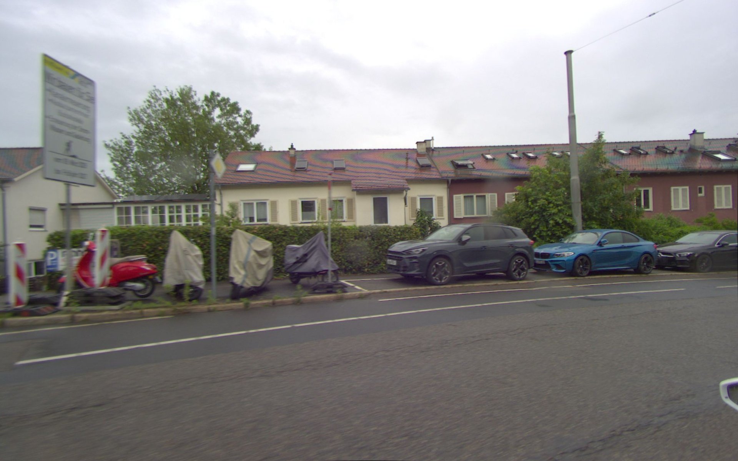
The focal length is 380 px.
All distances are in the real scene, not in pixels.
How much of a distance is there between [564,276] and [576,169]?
745 centimetres

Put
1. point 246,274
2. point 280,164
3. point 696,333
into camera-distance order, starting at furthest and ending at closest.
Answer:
point 280,164 → point 246,274 → point 696,333

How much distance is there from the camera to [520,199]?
1751 centimetres

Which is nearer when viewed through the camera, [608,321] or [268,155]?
[608,321]

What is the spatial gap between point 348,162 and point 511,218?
12451mm

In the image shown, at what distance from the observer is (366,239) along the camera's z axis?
12.4 metres

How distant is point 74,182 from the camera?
6979mm

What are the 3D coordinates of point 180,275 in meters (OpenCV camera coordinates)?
(-3.79, 0.80, 7.49)

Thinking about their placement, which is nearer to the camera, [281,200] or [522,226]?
[522,226]

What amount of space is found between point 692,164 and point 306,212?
82.8 ft

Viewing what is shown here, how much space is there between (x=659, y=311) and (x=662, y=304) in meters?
0.72

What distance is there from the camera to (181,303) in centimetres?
706

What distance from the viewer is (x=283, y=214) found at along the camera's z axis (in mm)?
23409

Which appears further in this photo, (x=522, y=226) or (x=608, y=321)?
(x=522, y=226)

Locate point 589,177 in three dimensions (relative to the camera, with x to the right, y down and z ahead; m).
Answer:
(9.72, -2.41, 16.95)

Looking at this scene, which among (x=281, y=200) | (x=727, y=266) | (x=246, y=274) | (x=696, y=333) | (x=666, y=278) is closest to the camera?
(x=696, y=333)

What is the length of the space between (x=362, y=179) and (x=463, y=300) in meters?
16.3

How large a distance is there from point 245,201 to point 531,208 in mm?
16245

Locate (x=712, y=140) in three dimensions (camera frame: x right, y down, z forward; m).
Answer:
(26.06, -6.81, 28.98)

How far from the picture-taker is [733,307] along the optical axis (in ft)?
23.8

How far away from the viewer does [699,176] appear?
25.0m

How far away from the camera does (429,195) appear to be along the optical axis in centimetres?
2437

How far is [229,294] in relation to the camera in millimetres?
7752
